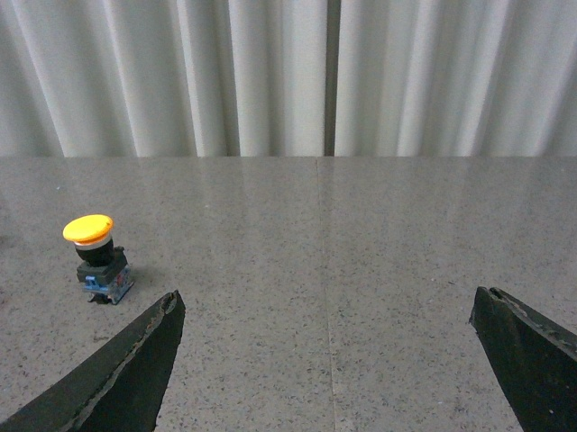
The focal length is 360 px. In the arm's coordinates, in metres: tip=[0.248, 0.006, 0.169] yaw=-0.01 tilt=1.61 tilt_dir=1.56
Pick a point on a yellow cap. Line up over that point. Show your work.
Yellow cap: at (87, 229)
Going straight down, the gripper lands: below the image
Offset right in the image: about -0.178 m
Offset up in the image: about 0.178 m
Image right, in the arm's axes = (cos(yaw), sin(yaw)) = (cos(-0.01), sin(-0.01)) = (1.000, -0.010)
Image up, in the arm's axes = (-sin(yaw), cos(yaw)) = (0.010, 1.000)
Move = offset right * image right + offset up * image up = -0.178 * (1.000, -0.010) + 0.178 * (0.010, 1.000) = (-0.176, 0.180) m
Target = tip + move = (0.248, 0.006) + (-0.176, 0.180) = (0.072, 0.186) m
Length of the move = sqrt((-0.176)^2 + 0.180^2) = 0.252 m
Lined up before the move (within 0.02 m)? 0.252 >= 0.02, so no
